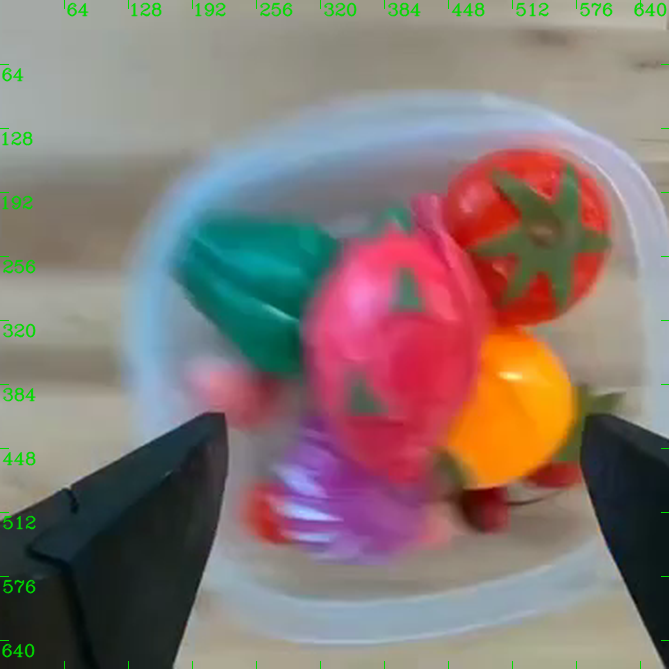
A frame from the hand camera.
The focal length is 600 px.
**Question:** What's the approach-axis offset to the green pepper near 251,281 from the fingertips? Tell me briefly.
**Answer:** 8.0 centimetres or so.

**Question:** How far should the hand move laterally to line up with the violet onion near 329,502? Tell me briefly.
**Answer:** 2.1 centimetres to the left.

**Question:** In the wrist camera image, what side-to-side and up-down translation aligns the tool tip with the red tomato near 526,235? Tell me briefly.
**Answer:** 3.6 centimetres to the right and 2.5 centimetres up.

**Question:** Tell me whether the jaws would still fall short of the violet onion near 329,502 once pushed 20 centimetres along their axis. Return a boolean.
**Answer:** False

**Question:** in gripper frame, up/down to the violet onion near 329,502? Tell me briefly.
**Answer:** Around 6.0 centimetres down, I think.

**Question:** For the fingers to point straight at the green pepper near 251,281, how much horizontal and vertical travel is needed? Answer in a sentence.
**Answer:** That's 4.4 centimetres to the left and 1.1 centimetres up.

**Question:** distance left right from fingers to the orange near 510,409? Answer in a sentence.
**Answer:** My estimate is 3.5 centimetres to the right.

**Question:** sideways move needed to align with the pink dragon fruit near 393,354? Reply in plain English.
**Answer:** For the pink dragon fruit near 393,354: 0.3 centimetres to the left.

